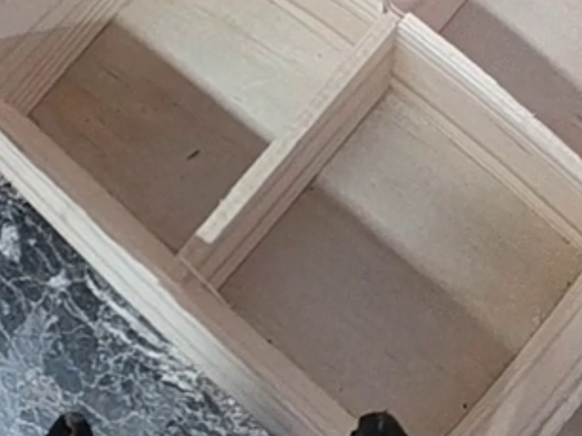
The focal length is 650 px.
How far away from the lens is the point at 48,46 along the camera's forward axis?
16.4cm

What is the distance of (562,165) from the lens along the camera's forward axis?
0.127 meters

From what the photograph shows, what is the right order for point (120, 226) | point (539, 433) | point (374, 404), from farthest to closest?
point (374, 404), point (120, 226), point (539, 433)

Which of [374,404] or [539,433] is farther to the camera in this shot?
[374,404]

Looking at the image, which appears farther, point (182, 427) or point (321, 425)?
point (182, 427)

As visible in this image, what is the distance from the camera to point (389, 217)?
0.541 ft

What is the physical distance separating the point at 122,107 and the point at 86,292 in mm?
53

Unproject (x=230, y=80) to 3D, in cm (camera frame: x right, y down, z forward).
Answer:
(-1.6, -3.7, 17.3)

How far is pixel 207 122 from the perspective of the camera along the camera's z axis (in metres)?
0.172

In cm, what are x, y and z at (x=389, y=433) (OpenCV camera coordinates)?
(1.2, 2.5, 7.2)

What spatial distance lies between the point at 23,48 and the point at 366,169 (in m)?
0.095

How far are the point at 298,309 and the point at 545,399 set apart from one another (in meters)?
0.068

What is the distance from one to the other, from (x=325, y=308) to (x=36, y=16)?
10.4 centimetres

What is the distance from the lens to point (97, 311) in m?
0.170

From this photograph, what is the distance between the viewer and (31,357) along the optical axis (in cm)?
16.9

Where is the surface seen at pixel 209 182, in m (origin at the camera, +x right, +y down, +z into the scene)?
(-0.021, -0.009, 0.170)

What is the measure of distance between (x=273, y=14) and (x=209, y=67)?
0.023 metres

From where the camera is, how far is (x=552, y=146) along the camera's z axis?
0.415 feet

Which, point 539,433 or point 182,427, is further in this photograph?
point 182,427

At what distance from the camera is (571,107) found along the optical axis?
0.544ft

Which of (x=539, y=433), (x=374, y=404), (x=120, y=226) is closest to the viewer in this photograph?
(x=539, y=433)

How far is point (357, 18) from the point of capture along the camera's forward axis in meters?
0.143
